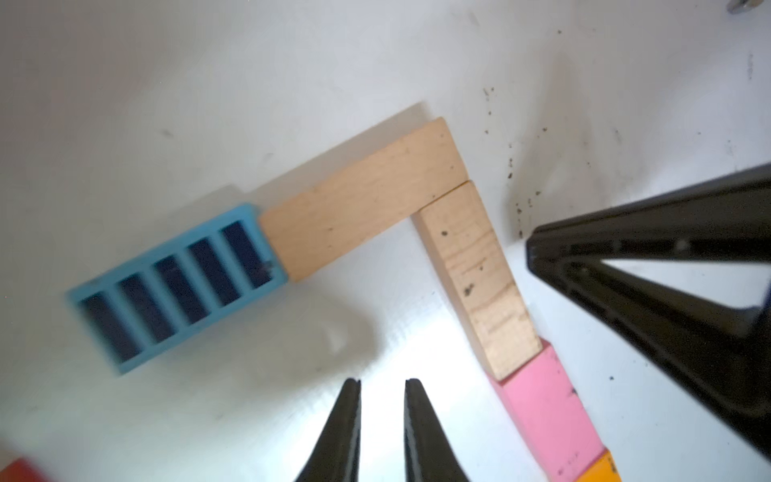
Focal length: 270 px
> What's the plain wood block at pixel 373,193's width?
~0.024 m
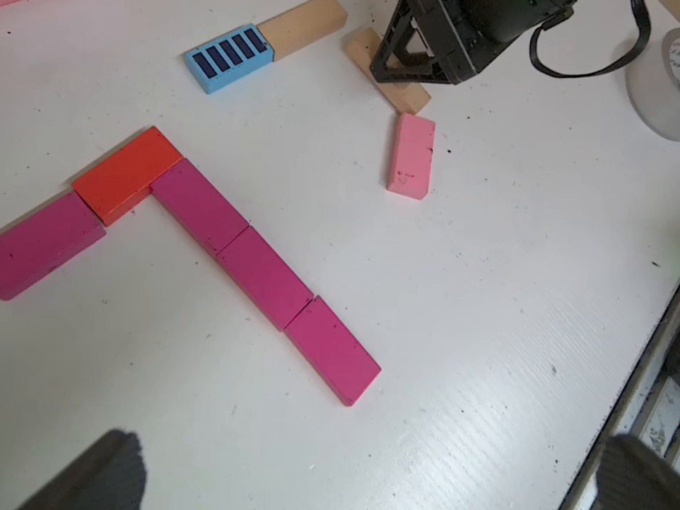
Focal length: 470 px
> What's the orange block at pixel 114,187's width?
~0.033 m
